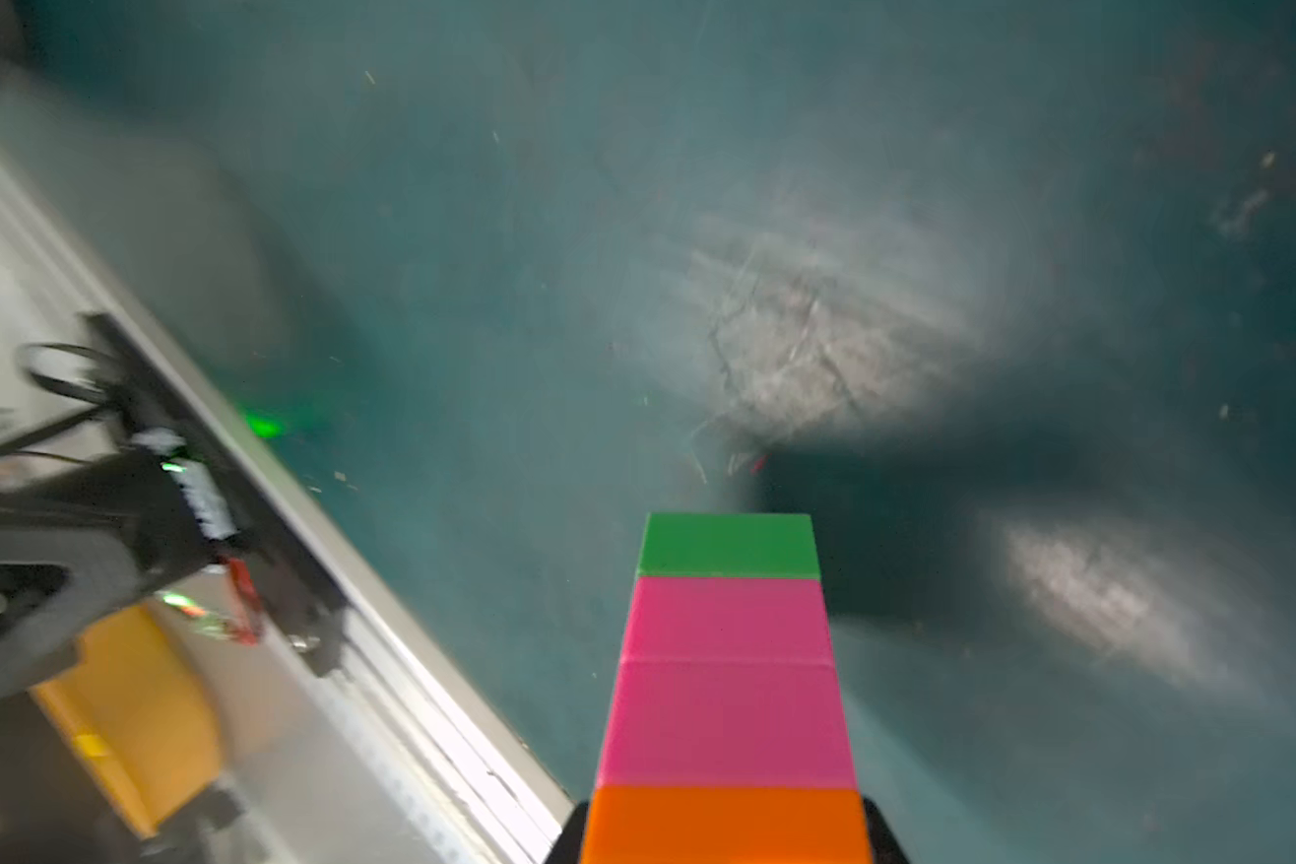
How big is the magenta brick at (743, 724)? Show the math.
Physical size ≈ 3.0 cm
Edges: (608, 723), (845, 726)
Apparent size = sqrt((845 - 608)^2 + (726 - 723)^2) = 237 px
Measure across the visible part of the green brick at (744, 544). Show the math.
Physical size ≈ 3.1 cm
Edges: (643, 543), (815, 546)
Apparent size = sqrt((815 - 643)^2 + (546 - 543)^2) = 172 px
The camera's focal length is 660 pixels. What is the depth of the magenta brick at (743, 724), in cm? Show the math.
Distance = focal length * physical size / apparent size = 660 * 3.0 / 237 = 8.4 cm
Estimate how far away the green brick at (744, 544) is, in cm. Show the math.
Distance = focal length * physical size / apparent size = 660 * 3.1 / 172 = 11.9 cm
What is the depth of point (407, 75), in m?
0.16
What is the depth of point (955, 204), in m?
0.11
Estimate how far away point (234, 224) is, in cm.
23.2
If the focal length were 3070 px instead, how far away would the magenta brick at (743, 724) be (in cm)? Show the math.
Distance = focal length * physical size / apparent size = 3070 * 3.0 / 237 = 38.9 cm
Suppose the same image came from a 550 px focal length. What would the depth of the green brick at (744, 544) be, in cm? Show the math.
Distance = focal length * physical size / apparent size = 550 * 3.1 / 172 = 9.9 cm
